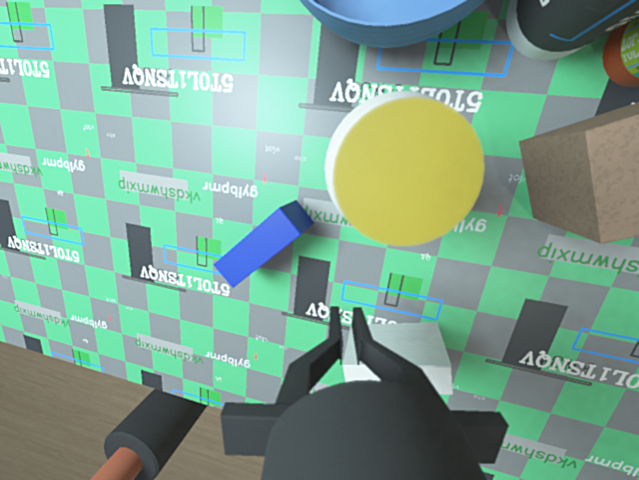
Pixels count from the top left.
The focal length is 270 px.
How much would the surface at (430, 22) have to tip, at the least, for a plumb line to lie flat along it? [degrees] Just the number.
1
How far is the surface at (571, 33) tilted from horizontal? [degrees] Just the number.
90
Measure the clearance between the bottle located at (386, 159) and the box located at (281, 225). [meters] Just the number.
0.05
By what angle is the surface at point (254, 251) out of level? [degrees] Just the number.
0
